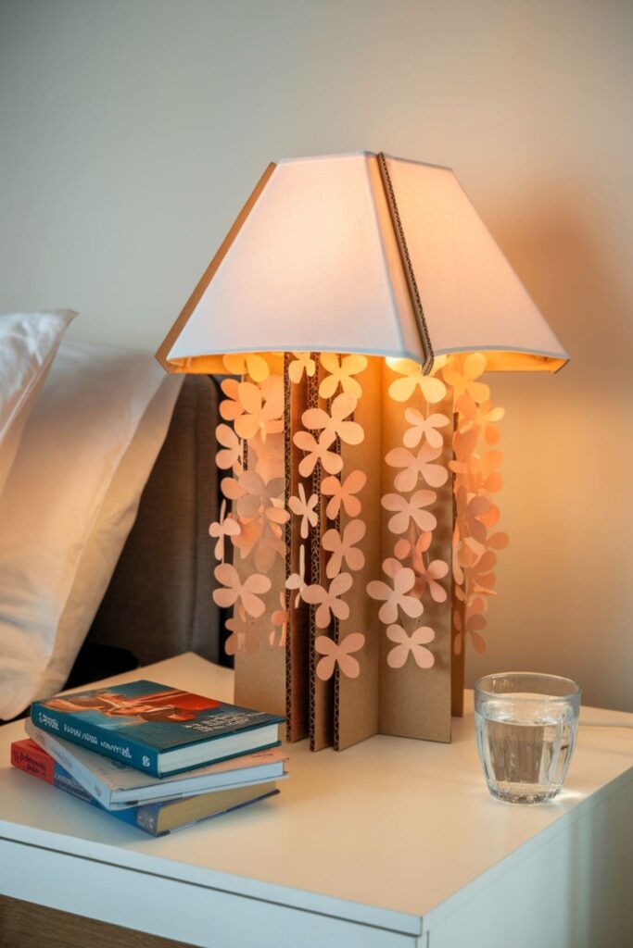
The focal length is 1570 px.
Going by longest dimension, the larger of the white book at 148,787 and the table lamp at 356,436 is the table lamp.
As far as I can tell, the teal hardcover book at 156,726 is 111 centimeters from the camera.
The actual length of the blue book at 148,811 is close to 18 centimeters.
